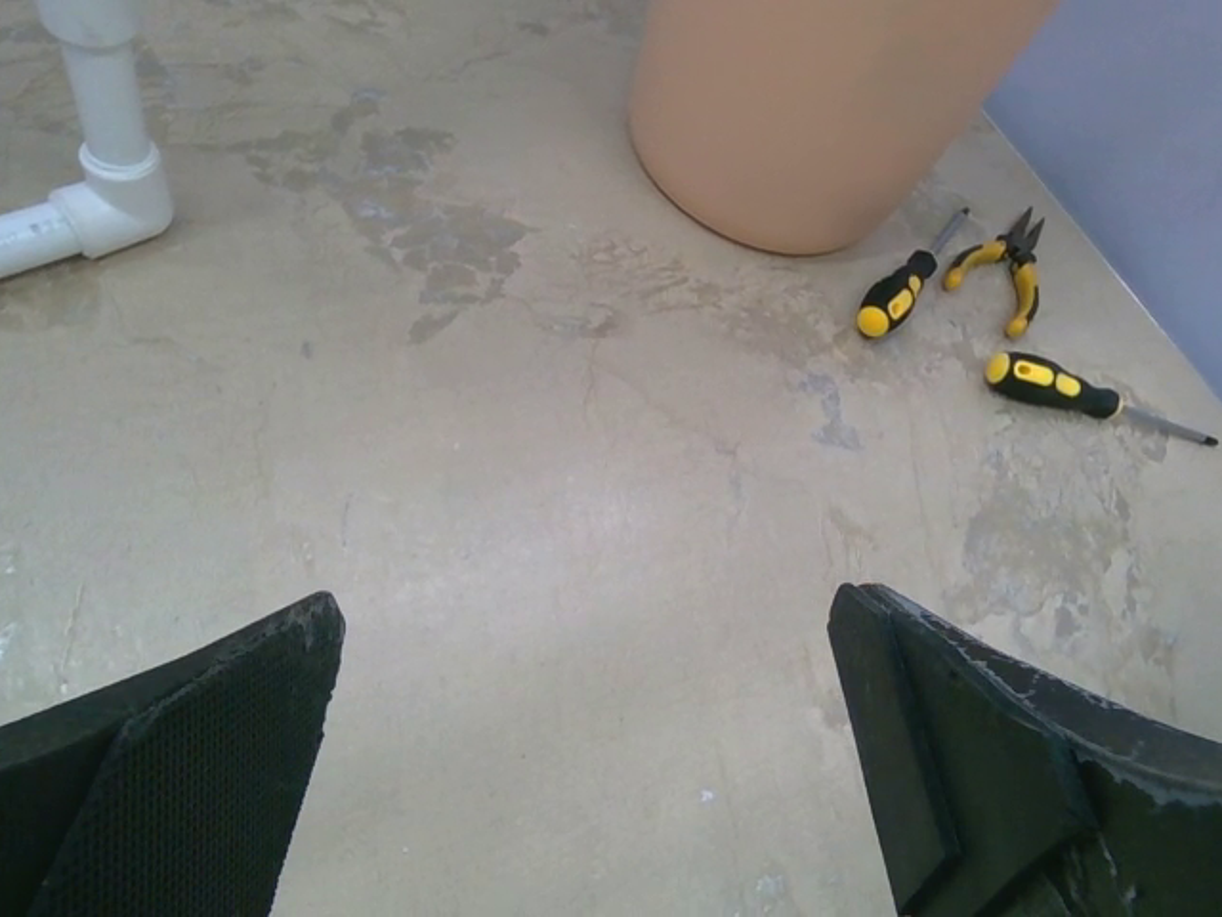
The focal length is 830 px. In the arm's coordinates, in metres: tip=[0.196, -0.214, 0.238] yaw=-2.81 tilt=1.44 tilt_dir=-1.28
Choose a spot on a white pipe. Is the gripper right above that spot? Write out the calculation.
White pipe: at (105, 211)
Spot straight below the gripper: (464, 827)
Error right in the image ≈ -0.207 m
Error up in the image ≈ 0.255 m
Image right, in the arm's axes = (cos(yaw), sin(yaw)) = (cos(-2.81), sin(-2.81)) = (-0.946, -0.326)
Image up, in the arm's axes = (-sin(yaw), cos(yaw)) = (0.326, -0.946)
Move = error right · image right + error up · image up = -0.207 · (-0.946, -0.326) + 0.255 · (0.326, -0.946) = (0.279, -0.174) m
Goal = tip + move = (0.196, -0.214) + (0.279, -0.174) = (0.475, -0.388) m
Distance to move = √(0.279² + (-0.174)²) = 0.329 m
Lined up (within 0.02 m)? 0.329 ≥ 0.02, so no
